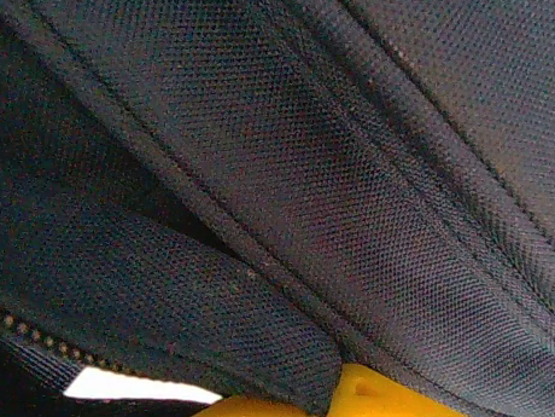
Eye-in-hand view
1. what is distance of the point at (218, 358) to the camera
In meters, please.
0.075 m.
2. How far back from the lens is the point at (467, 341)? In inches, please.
3.4 in.
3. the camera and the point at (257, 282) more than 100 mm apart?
No.
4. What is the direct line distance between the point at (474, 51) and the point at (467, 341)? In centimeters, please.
5.2 cm.
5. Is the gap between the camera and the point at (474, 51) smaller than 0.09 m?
Yes.
